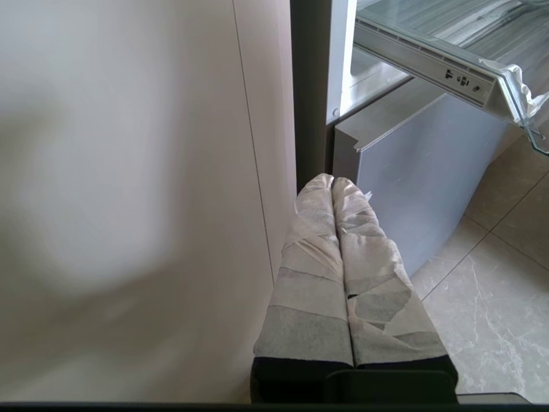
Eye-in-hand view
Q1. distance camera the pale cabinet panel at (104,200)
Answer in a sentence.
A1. Its depth is about 37.5cm.

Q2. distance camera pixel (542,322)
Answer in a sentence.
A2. Its depth is about 111.6cm.

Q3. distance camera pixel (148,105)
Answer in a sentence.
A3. Its depth is about 34.4cm.

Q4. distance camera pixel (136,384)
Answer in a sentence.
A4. Its depth is about 62.6cm.

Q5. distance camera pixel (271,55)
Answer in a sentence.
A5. Its depth is about 40.1cm.

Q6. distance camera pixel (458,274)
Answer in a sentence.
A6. Its depth is about 123.2cm.

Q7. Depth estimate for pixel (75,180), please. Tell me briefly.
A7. Somewhere near 34.3cm.

